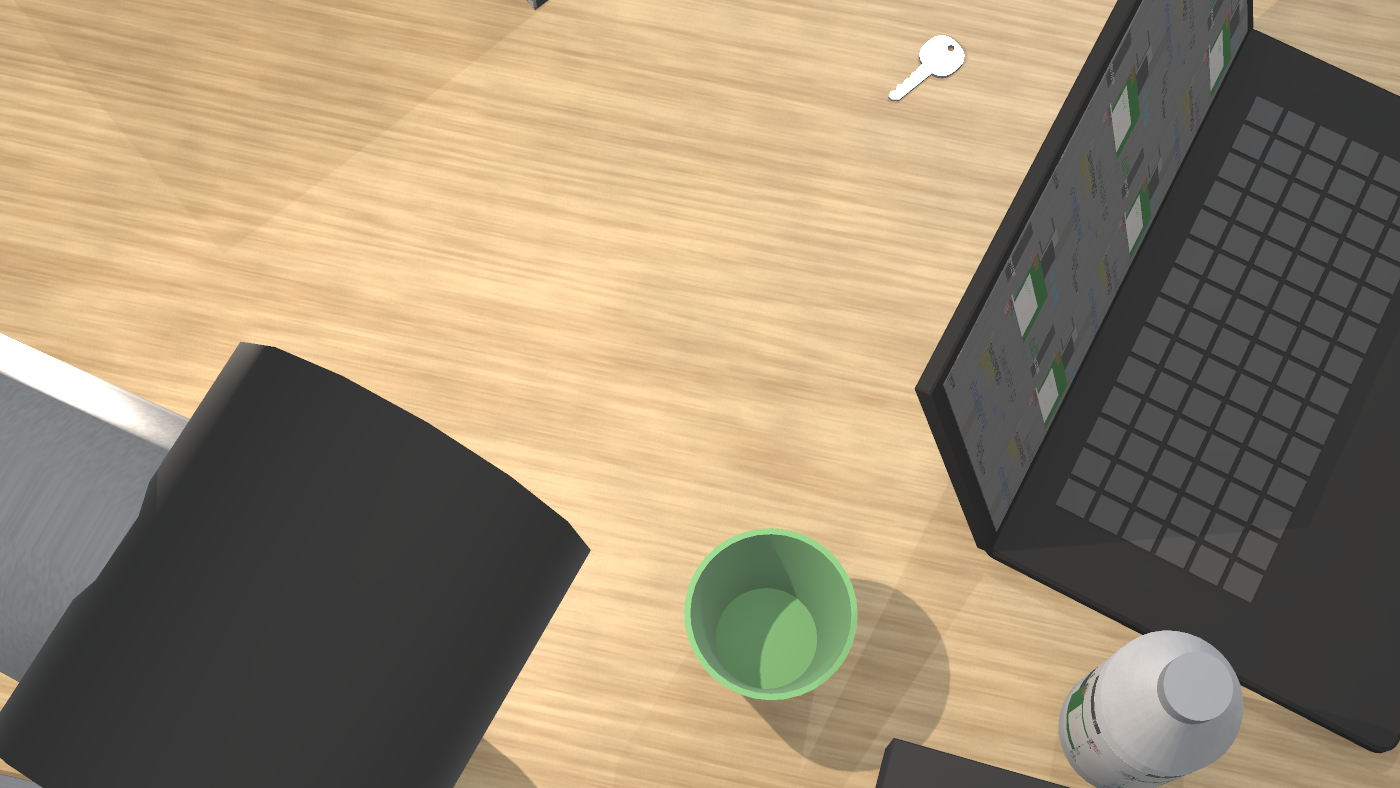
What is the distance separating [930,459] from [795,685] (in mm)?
152

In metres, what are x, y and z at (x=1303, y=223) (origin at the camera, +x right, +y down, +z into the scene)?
(0.329, -0.093, 1.076)

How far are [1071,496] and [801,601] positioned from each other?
152 mm

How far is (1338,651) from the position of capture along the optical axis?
101.2cm

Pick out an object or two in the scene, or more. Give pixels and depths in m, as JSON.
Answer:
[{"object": "cup", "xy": [770, 614], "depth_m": 1.026}, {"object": "key", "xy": [932, 64], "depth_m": 1.114}]

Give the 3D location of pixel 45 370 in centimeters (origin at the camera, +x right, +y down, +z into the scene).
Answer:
(-15.1, -0.5, 45.6)

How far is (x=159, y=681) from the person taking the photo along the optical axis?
0.385 m

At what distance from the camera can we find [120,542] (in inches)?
16.28

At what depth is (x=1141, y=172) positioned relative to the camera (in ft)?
3.319

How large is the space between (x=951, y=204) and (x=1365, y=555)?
11.33 inches

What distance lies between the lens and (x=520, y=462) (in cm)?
105.4

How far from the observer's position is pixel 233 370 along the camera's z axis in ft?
1.389

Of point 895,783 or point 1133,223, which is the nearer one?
point 895,783

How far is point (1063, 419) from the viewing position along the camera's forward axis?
1.047 metres

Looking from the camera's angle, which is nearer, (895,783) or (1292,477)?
(895,783)

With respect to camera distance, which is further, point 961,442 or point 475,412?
point 475,412

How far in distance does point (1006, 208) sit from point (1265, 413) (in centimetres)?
17.8

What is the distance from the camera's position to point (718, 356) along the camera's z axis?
1070 mm
